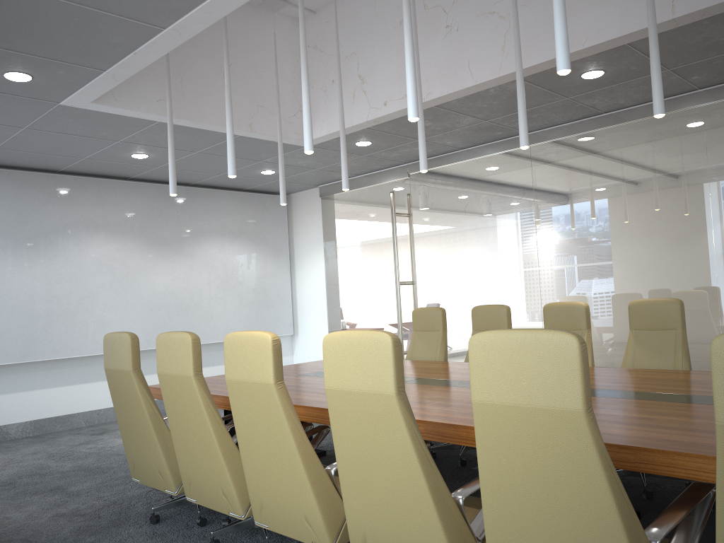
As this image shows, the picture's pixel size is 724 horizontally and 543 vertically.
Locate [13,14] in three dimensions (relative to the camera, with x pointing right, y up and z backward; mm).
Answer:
(-2251, 1662, -4054)

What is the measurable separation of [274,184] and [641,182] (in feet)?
18.7

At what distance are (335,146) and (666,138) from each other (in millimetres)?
3846

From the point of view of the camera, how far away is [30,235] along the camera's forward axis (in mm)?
8137

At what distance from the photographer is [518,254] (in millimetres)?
8055

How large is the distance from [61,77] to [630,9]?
460cm

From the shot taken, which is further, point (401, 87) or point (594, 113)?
point (594, 113)

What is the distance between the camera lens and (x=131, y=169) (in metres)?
8.66

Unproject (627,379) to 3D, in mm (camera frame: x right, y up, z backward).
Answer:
(1793, -728, -4235)

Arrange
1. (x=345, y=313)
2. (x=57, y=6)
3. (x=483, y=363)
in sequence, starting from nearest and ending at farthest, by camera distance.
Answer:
(x=483, y=363), (x=57, y=6), (x=345, y=313)

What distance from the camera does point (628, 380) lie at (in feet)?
13.7

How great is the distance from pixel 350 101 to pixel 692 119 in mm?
3655

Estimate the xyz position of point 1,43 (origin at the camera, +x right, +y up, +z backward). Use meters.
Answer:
(-2.57, 1.63, -4.47)

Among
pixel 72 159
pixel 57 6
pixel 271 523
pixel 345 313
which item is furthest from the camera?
pixel 345 313

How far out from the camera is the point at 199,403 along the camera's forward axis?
3.69 m

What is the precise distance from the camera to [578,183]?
24.5 ft

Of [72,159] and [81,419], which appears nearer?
[72,159]

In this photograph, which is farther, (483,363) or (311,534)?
(311,534)

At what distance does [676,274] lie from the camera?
22.0 ft

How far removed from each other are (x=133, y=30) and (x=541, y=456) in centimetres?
390

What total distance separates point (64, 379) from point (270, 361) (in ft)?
21.5

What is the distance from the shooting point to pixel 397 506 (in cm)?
272

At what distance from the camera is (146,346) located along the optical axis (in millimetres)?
9152
